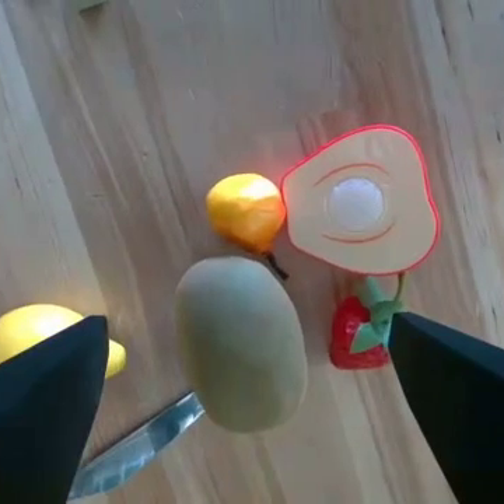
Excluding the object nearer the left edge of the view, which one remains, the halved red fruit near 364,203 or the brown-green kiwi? the halved red fruit
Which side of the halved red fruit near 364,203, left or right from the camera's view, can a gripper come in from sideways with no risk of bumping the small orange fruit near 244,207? right
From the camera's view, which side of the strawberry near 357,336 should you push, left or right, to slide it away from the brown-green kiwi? left
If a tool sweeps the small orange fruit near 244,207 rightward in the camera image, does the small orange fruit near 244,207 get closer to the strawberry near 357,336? yes
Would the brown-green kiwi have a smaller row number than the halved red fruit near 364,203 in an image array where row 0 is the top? no
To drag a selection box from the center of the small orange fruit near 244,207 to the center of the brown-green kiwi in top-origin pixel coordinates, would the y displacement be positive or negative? positive
